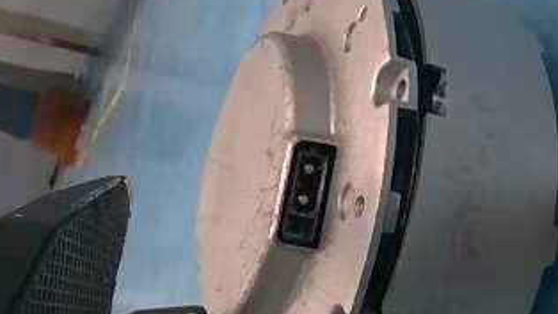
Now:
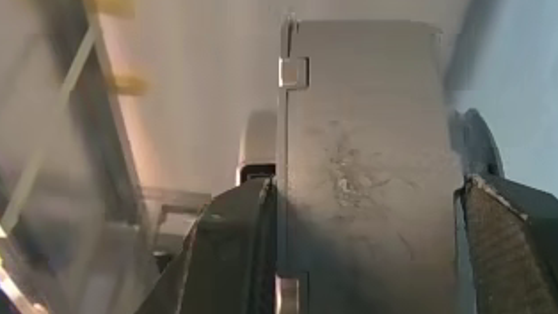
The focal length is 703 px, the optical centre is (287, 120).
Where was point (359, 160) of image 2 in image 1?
moved
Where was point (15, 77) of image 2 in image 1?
out of view
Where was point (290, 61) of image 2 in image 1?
moved
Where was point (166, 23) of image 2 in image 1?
out of view
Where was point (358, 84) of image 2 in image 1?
moved
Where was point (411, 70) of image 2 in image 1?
moved
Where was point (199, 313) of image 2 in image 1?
on the gripper
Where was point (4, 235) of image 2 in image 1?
out of view
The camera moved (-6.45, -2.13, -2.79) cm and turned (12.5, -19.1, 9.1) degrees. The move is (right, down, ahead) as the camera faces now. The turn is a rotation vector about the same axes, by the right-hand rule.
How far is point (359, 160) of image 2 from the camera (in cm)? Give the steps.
Match in image 1: it moved, so can't triangulate
Depth ≈ 10.4 cm
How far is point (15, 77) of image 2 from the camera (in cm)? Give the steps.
Match in image 1: out of view, so can't triangulate
Depth ≈ 60.6 cm
